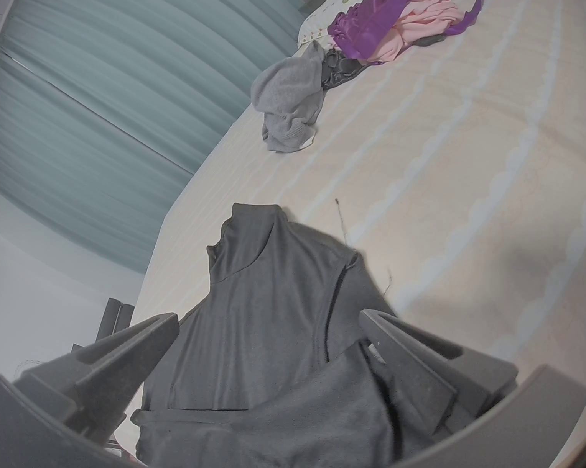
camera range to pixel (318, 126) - 34.0cm.
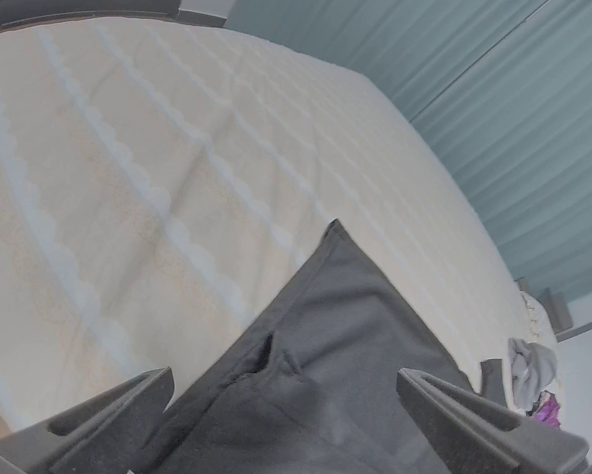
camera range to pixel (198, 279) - 15.9cm.
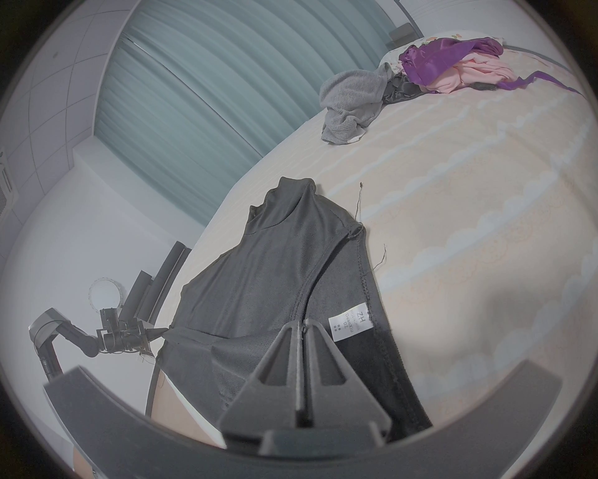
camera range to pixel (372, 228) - 14.8cm.
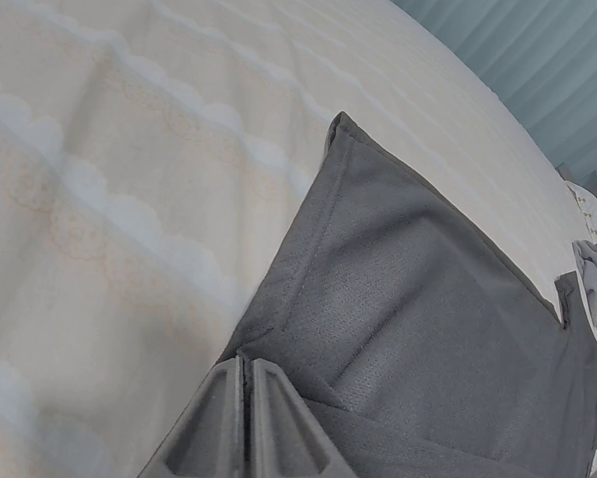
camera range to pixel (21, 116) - 8.3cm.
